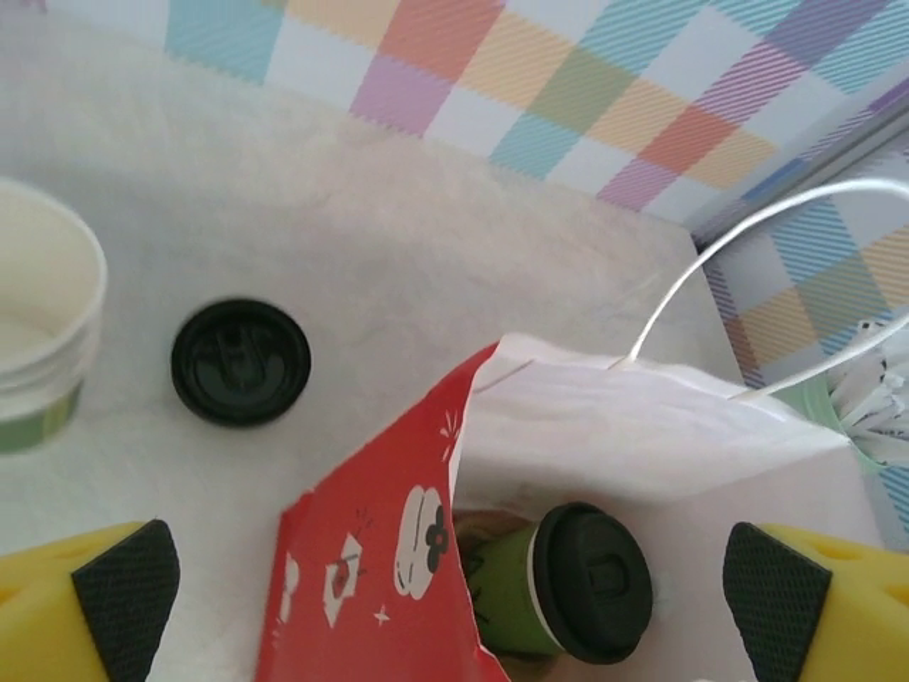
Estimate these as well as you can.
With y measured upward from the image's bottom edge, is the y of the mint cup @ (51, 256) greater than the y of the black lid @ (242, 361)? yes
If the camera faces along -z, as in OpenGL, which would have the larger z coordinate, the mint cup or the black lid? the mint cup
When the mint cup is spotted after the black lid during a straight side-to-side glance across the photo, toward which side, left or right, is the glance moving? left
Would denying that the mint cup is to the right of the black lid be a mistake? no
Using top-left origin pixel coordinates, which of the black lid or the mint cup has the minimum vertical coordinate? the mint cup
